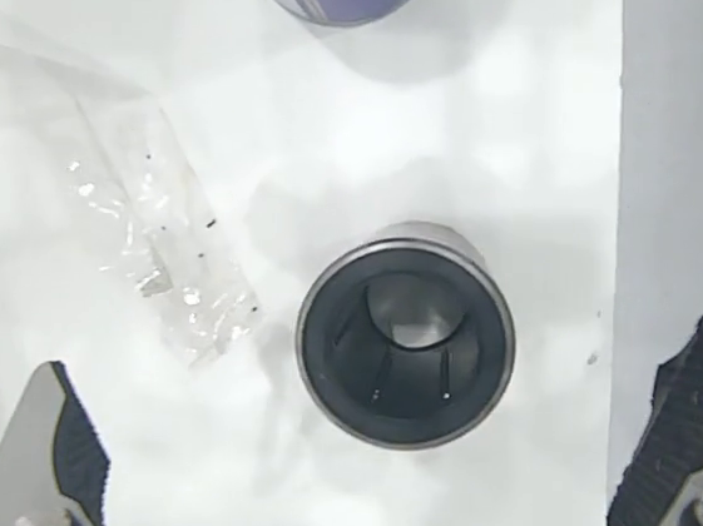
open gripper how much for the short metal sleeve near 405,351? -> I'd put it at 5.0 cm.
